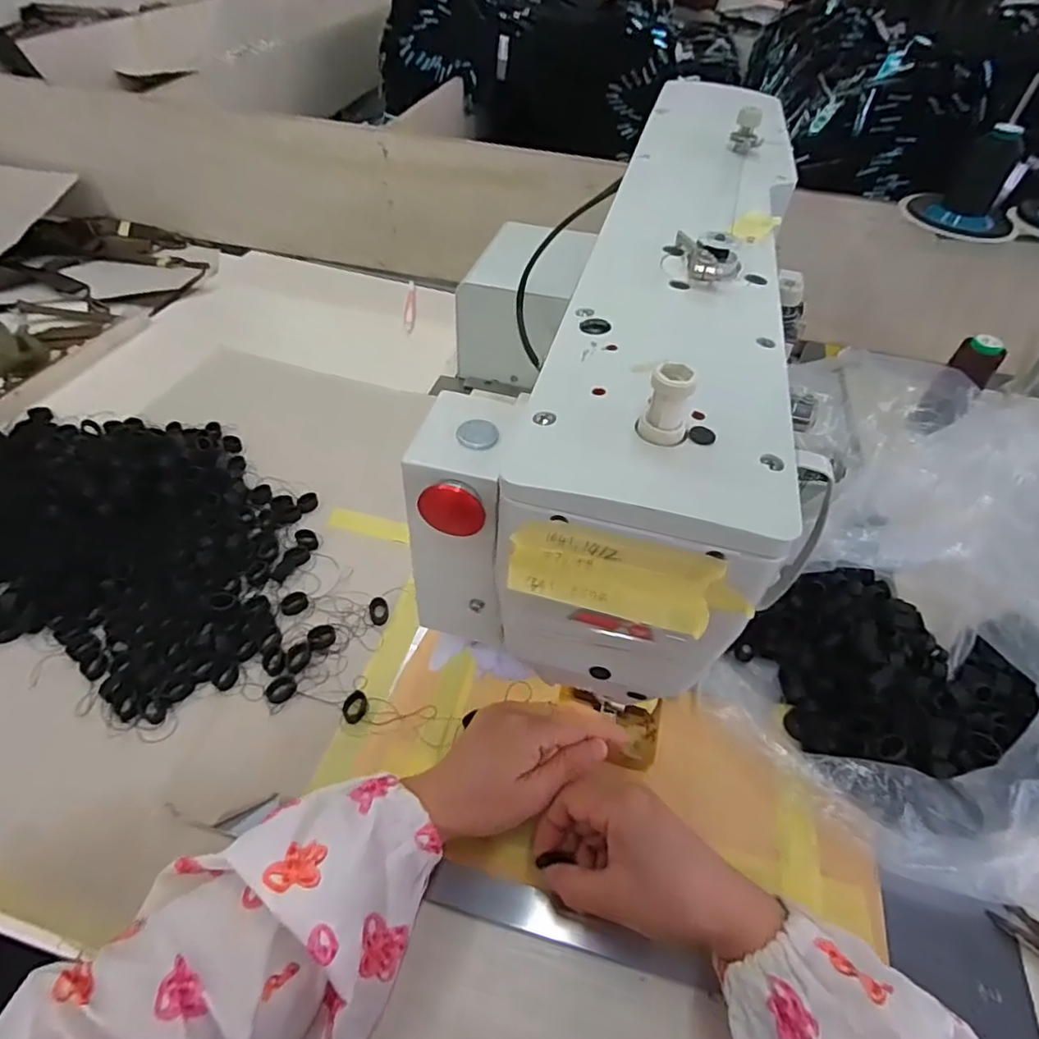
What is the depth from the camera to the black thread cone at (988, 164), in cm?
65.7
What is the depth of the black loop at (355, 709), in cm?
41.8
